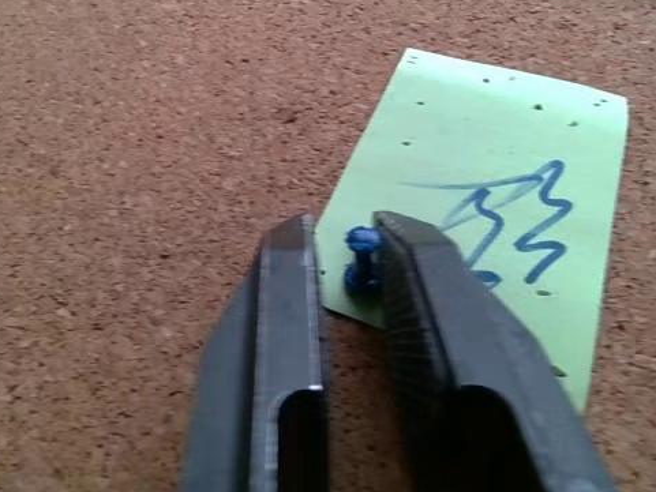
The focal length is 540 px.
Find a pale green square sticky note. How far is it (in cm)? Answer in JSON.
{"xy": [497, 156], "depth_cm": 11.3}
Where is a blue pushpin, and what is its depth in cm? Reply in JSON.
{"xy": [363, 239], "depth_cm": 9.4}
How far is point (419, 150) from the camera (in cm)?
11.6
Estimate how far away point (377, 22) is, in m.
0.14
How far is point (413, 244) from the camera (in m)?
0.08
